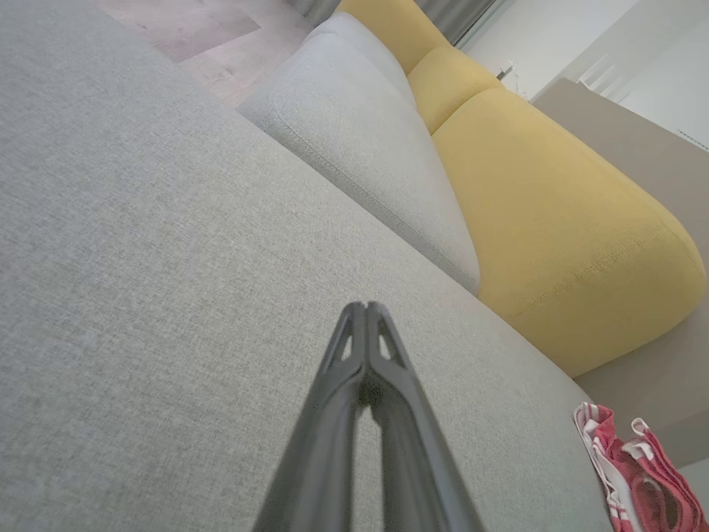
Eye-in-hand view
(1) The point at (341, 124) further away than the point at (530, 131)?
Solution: nope
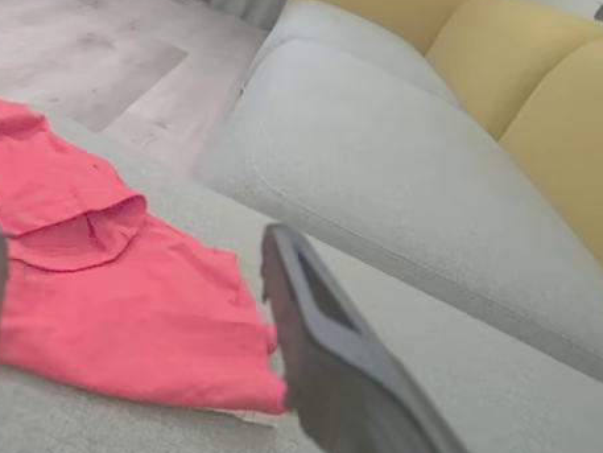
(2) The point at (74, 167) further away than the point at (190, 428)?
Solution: yep
